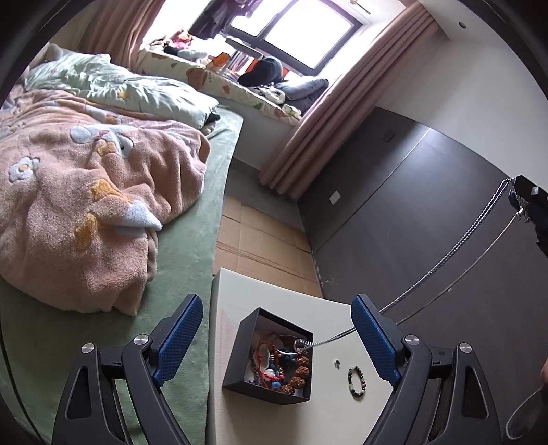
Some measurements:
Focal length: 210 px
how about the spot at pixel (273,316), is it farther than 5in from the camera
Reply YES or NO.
YES

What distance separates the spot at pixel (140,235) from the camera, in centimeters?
Around 24.8cm.

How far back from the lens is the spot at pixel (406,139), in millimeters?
Around 1030mm.

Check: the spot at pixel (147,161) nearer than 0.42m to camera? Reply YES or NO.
YES

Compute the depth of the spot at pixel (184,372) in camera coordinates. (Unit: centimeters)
It's roughly 20.6cm from the lens.

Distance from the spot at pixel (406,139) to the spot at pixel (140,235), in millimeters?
My estimate is 1412mm.

